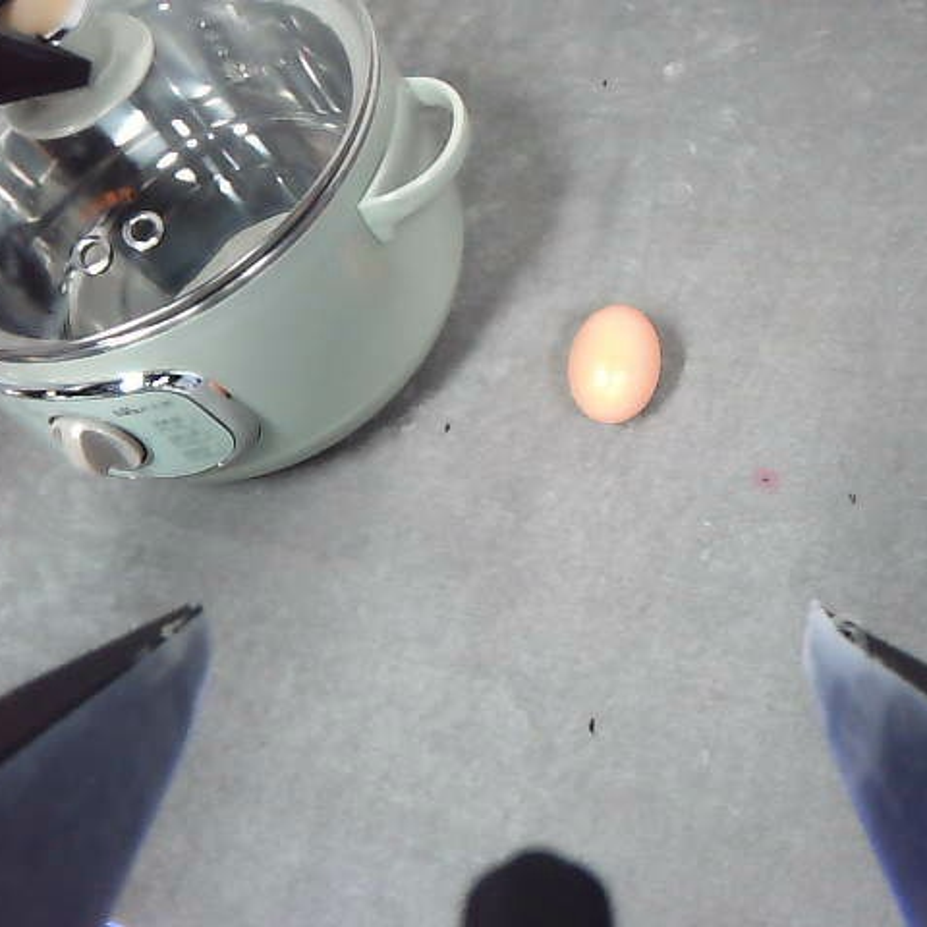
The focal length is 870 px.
* **the pale rounded knob at (x=97, y=449) separation from fingertips:** 0.30 m.
* **fingertip proximity the egg at (x=617, y=346) or the pot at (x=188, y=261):** The egg.
* **range to the lid from gripper tips:** 0.40 m.
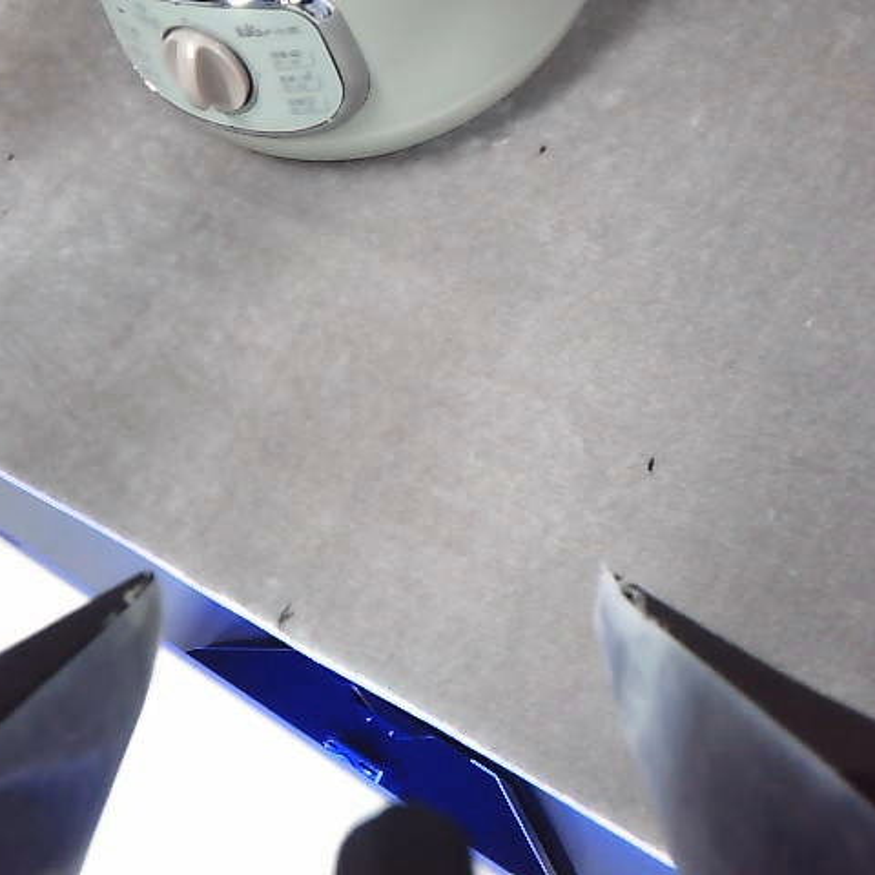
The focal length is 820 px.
* **the pale rounded knob separation from fingertips:** 0.27 m.
